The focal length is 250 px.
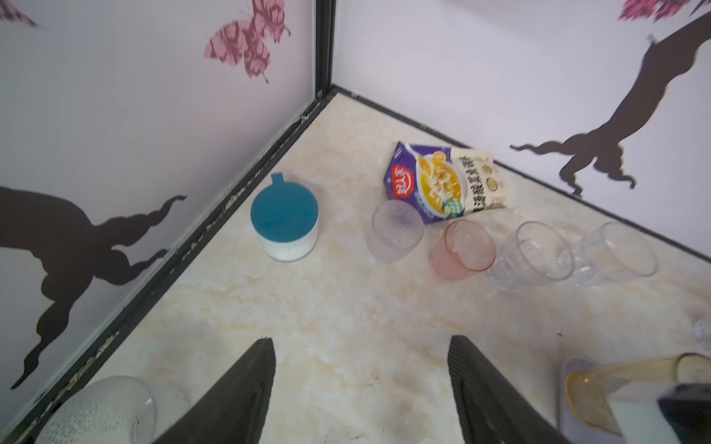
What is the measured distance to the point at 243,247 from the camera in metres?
0.370

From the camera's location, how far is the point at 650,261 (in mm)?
370

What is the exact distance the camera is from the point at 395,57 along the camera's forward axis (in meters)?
0.526

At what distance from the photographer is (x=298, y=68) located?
520 millimetres

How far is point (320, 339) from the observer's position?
12.79 inches

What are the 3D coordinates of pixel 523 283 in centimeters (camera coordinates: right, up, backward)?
(23.7, -9.8, -36.1)

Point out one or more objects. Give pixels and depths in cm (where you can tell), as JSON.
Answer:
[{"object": "snack bag", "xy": [443, 180], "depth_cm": 48.1}, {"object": "pink glass", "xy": [461, 250]}, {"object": "frosted glass", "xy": [396, 230]}, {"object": "teal lid", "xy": [284, 221], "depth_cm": 31.2}]

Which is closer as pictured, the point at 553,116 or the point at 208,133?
the point at 208,133

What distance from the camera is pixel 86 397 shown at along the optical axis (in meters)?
0.197

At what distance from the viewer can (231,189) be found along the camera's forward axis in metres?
0.469

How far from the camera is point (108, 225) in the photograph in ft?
0.976

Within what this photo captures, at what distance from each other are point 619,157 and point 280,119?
694 millimetres

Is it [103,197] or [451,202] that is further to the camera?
[451,202]

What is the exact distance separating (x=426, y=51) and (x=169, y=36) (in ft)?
1.393

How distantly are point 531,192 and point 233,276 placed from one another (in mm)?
581

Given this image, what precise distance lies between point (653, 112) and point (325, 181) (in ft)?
1.911

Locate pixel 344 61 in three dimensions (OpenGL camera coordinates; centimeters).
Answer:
(-3.5, 32.2, -57.5)

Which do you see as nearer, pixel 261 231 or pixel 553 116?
pixel 261 231
